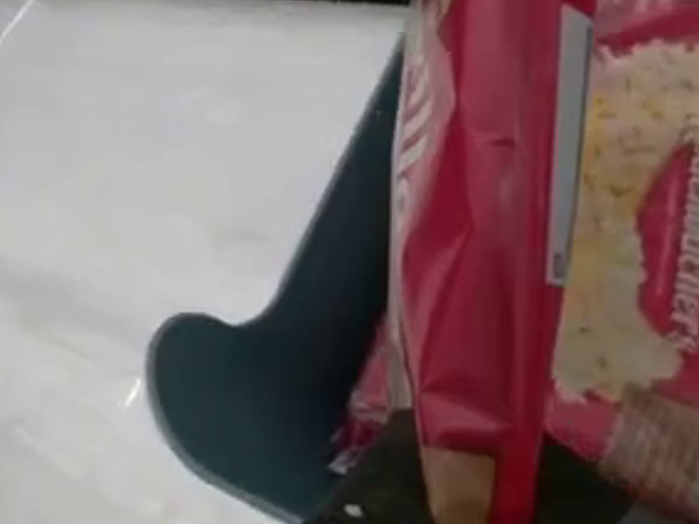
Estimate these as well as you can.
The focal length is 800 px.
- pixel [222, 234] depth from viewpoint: 40.7 cm
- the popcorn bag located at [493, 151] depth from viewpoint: 7.6 cm
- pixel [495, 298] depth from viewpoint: 7.6 cm
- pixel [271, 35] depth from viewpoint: 47.4 cm
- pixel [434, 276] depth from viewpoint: 8.0 cm
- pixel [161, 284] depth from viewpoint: 40.5 cm
